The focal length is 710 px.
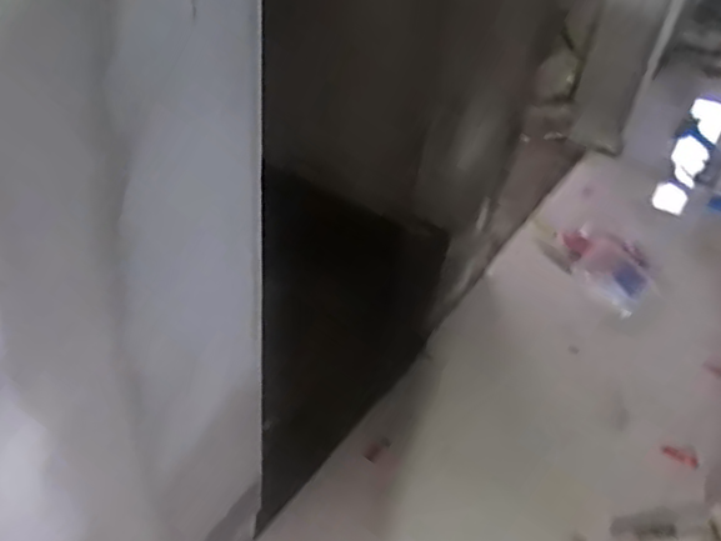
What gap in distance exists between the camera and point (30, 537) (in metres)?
0.852

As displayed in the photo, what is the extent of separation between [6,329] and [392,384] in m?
1.337

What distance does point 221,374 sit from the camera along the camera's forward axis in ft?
3.555

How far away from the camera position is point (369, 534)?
1504 mm

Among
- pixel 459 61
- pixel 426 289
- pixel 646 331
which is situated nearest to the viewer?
pixel 459 61

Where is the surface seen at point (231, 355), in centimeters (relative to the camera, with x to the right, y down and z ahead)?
(-20.2, 13.3, 108.4)

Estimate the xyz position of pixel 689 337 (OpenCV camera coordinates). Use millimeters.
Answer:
(880, 200, 2146)

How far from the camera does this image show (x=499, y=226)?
2494mm

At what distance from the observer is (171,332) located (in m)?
0.923

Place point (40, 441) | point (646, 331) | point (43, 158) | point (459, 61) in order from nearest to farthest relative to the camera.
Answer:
point (43, 158) < point (40, 441) < point (459, 61) < point (646, 331)

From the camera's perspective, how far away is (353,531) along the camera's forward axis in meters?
1.514

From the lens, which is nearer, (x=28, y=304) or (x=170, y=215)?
(x=28, y=304)

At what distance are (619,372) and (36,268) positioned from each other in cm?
174.4

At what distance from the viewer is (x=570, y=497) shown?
1685 millimetres

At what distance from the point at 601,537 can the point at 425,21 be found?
1200 millimetres

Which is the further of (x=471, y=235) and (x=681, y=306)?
(x=681, y=306)

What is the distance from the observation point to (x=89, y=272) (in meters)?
0.766

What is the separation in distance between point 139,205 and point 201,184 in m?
0.094

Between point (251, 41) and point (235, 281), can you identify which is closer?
point (251, 41)

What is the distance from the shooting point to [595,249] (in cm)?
236.4

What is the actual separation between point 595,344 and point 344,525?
1.002 meters

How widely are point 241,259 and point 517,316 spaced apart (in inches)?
56.61

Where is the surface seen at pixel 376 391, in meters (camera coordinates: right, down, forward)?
(0.037, 0.332, 1.940)
